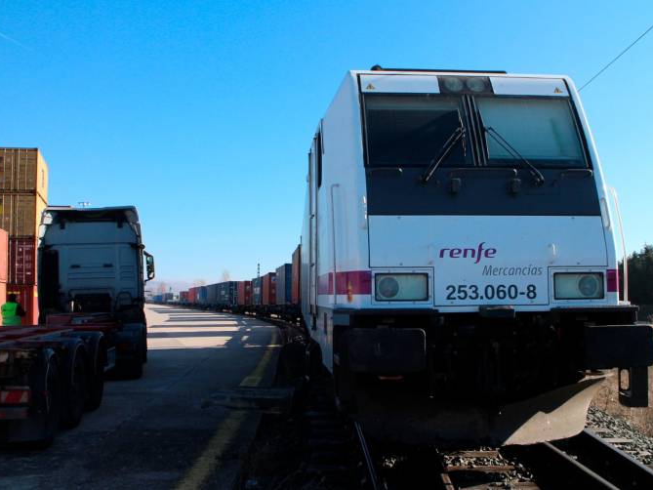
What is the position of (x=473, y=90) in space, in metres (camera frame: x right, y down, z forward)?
(1.27, -1.34, 5.55)

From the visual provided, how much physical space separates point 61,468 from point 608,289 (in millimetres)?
4988

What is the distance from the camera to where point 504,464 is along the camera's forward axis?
18.7 ft

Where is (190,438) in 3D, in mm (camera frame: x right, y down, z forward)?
(-1471, 2101, 6931)

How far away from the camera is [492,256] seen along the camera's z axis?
4.94m

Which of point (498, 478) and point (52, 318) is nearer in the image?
point (498, 478)

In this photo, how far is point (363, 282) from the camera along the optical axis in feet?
15.4

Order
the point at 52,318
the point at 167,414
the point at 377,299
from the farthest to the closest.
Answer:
the point at 52,318 → the point at 167,414 → the point at 377,299

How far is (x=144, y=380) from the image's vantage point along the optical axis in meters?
11.8

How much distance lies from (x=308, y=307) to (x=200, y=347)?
11058 millimetres

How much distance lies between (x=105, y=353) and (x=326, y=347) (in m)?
5.11

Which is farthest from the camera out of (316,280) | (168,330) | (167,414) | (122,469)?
(168,330)

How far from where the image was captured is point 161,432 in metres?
7.20

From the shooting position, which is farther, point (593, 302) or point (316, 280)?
point (316, 280)

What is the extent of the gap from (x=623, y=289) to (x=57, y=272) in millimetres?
10757

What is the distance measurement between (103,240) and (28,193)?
10088mm

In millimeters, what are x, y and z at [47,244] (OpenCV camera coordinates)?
(-5585, -10, 12758)

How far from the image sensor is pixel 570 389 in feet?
16.6

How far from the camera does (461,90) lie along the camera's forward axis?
552 cm

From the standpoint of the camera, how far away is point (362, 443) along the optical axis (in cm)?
562

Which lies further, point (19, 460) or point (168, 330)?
point (168, 330)

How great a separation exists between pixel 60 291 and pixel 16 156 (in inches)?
427

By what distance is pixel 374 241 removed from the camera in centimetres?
477
